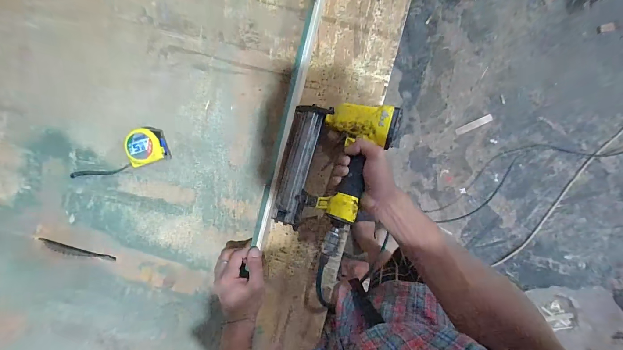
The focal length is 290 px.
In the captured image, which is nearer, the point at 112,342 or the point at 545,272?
the point at 112,342

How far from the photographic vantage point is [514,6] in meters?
1.260

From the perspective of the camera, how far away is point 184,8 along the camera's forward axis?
53.8cm

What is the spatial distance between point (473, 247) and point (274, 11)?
4.147 ft

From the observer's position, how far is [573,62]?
1.322m

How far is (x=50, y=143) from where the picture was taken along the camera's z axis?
56.7 centimetres

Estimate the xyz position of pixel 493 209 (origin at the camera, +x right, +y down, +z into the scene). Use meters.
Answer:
(0.812, 0.156, 1.272)

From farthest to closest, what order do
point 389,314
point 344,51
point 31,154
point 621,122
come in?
point 621,122 > point 31,154 > point 344,51 > point 389,314

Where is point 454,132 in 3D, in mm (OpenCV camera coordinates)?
(653, -193, 1300)

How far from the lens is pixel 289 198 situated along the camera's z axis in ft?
1.544

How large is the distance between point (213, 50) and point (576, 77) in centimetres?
166.4

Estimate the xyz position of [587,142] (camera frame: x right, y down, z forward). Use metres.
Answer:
(1.188, -0.141, 1.228)

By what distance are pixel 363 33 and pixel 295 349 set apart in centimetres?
60.0

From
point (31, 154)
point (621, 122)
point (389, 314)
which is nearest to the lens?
point (389, 314)

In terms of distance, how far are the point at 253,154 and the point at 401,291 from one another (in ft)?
1.225

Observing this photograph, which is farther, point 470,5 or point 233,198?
point 470,5

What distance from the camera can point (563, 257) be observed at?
4.080 feet

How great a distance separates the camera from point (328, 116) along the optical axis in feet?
1.572

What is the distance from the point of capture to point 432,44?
1.288 m

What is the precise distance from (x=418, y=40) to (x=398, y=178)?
630 mm

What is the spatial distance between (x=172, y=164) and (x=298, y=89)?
0.920 feet

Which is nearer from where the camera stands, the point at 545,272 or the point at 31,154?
the point at 31,154

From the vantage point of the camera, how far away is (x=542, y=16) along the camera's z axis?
4.198ft
